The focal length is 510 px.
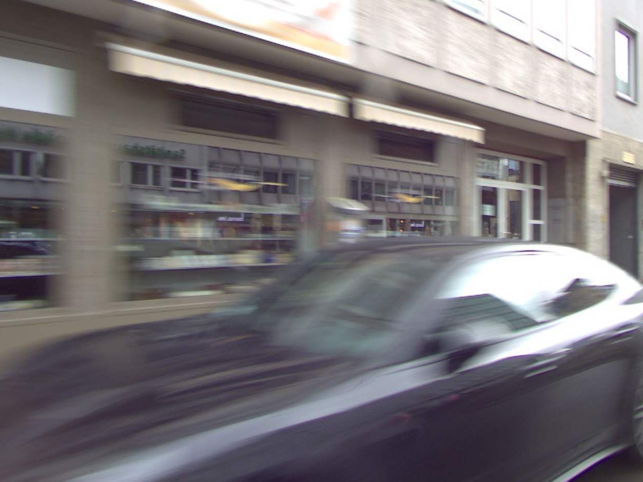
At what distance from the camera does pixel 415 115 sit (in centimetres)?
783

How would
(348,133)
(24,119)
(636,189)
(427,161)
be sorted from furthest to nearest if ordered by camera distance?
(636,189) → (427,161) → (348,133) → (24,119)

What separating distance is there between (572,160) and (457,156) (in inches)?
165

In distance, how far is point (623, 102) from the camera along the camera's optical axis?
481 inches

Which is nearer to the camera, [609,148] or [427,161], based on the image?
[427,161]

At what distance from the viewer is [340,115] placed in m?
7.44

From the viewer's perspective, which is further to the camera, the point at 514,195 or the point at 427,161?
the point at 514,195

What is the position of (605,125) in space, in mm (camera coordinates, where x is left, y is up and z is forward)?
(-6788, 2652, 11670)

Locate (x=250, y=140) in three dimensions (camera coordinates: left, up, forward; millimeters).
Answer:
(898, 1232, 6570)

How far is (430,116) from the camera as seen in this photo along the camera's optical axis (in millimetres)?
8001

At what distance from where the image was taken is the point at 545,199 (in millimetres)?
11751

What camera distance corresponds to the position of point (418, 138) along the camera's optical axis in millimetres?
8636

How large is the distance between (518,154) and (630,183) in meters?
4.51

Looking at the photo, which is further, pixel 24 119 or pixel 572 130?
pixel 572 130

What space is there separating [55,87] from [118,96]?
58 centimetres

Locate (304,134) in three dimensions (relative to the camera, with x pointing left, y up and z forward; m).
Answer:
(0.22, 1.43, 7.11)

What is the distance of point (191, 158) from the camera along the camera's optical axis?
12.9 metres

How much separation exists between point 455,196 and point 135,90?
570cm

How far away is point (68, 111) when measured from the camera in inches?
212

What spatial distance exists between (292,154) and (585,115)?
7239 mm

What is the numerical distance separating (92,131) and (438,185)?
574 cm

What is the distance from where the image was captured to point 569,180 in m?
11.4

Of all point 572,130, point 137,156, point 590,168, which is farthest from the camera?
point 137,156
